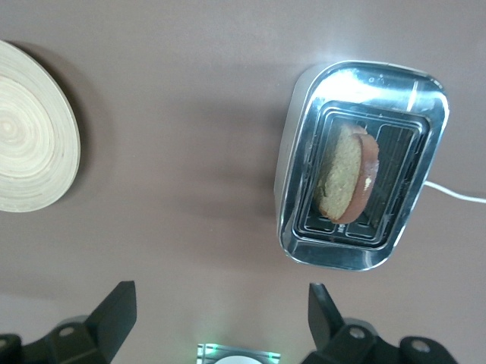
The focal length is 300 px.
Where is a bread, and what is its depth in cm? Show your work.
Pixel: (348, 171)
Endpoints: (335, 222), (359, 126)
Apparent size = sqrt((359 - 335)^2 + (222 - 126)^2) = 99 px
Actual size ≈ 10.4 cm
Distance = focal length * actual size / apparent size = 300 * 10.4 / 99 = 31.5 cm
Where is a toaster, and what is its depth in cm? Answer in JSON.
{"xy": [397, 102], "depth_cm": 30.1}
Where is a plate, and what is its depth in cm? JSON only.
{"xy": [39, 133], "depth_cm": 51.8}
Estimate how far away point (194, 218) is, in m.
0.574
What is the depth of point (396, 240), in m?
0.363
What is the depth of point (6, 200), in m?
0.550
